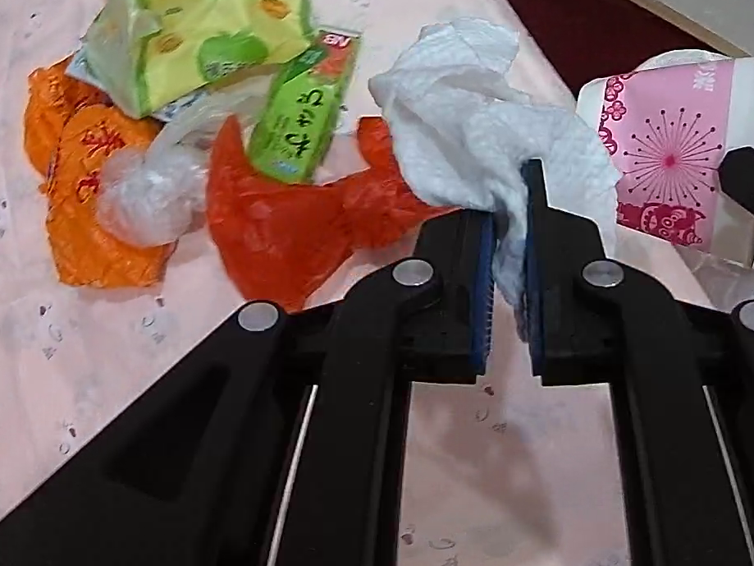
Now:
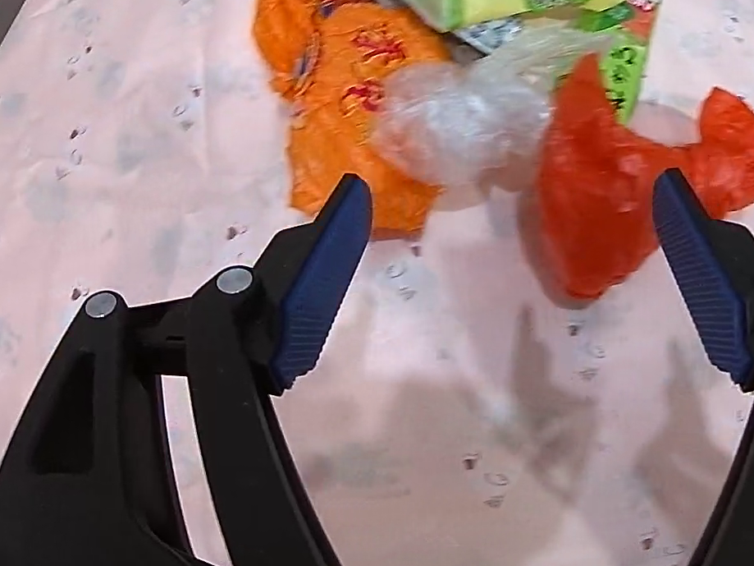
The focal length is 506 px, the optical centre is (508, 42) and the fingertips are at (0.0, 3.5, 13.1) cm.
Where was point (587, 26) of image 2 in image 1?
[281, 77]
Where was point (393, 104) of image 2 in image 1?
[106, 188]
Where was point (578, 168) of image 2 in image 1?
[225, 219]
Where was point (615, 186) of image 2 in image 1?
[247, 230]
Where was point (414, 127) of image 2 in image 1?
[115, 205]
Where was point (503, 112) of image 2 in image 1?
[173, 180]
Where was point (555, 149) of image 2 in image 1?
[211, 205]
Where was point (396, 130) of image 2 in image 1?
[106, 209]
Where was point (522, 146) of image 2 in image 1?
[199, 205]
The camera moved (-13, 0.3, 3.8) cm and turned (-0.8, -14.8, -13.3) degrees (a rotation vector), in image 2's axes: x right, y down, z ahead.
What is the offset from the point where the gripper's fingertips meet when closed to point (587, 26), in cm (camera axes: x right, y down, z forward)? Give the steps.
In image 1: (281, 77)
Lens distortion: too large to triangulate
Estimated depth ~ 33.0 cm
Right of the camera = (x - centre x) * depth / focal length = (587 - 508) * 33.0 / 506 = 5.2 cm
Down from the camera = (y - centre y) * depth / focal length = (26 - 42) * 33.0 / 506 = -1.0 cm
From the fingertips = (right, down, depth) - fingertips = (5.2, -1.0, 33.0) - (0.0, 3.5, 13.1) = (5.2, -4.5, 19.9) cm
Between the fingers? no
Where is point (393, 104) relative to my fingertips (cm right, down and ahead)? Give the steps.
In image 1: (106, 188)
Lens distortion: too large to triangulate
Estimated depth ~ 22.5 cm
Right of the camera ~ -5.3 cm
Down from the camera ~ 2.8 cm
From the fingertips = (right, down, depth) - fingertips = (-5.3, 2.8, 22.5) - (0.0, 3.5, 13.1) = (-5.3, -0.7, 9.4) cm
Between the fingers? no
